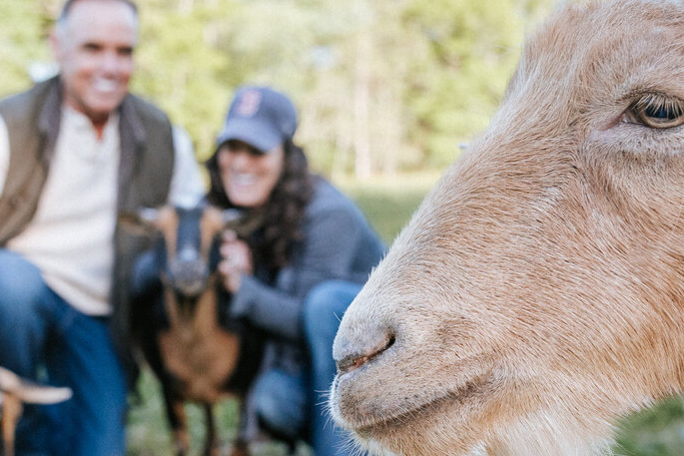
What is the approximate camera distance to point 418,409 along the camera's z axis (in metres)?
1.36

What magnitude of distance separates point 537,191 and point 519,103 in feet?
0.73

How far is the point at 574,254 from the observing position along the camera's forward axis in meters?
1.45

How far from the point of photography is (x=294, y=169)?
392 centimetres

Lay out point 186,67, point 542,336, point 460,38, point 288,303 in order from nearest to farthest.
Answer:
point 542,336 → point 288,303 → point 186,67 → point 460,38

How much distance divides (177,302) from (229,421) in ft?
5.19

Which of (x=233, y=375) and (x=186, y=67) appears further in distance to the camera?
(x=186, y=67)

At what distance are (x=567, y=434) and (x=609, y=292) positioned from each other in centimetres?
27

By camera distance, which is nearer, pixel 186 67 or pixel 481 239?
pixel 481 239

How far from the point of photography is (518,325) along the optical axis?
4.62ft

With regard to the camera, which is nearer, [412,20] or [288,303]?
[288,303]

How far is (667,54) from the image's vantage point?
1479 millimetres

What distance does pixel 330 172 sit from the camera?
1358 inches

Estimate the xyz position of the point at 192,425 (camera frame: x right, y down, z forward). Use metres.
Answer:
(-0.98, 1.29, 5.19)

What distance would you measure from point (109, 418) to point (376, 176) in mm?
26451

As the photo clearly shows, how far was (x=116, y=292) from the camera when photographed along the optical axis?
411 centimetres

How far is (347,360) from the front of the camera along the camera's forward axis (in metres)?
1.38

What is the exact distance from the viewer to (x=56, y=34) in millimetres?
4057

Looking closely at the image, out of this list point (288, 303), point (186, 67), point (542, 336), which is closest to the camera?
point (542, 336)

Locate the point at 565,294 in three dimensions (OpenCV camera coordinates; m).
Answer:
(0.37, 0.11, 1.43)

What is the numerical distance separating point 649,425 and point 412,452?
13.9ft

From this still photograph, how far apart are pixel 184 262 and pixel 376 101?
3224 centimetres

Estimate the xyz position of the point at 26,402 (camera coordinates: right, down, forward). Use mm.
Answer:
(-1434, 791, 3536)
